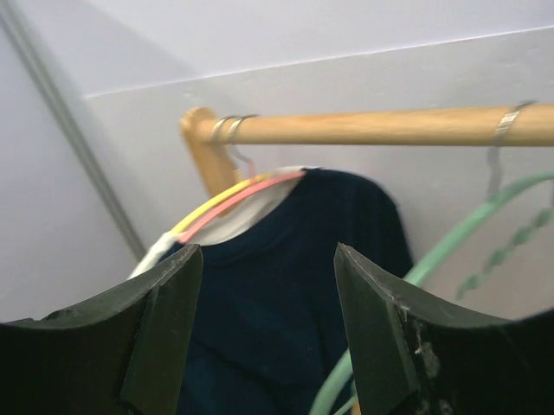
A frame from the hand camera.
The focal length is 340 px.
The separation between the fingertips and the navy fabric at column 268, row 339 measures 12.8 in.
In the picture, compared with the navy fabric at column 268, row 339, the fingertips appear higher.
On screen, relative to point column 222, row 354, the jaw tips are higher.
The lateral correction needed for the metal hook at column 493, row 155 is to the right.
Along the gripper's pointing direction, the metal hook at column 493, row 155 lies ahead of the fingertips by 10.7 in.
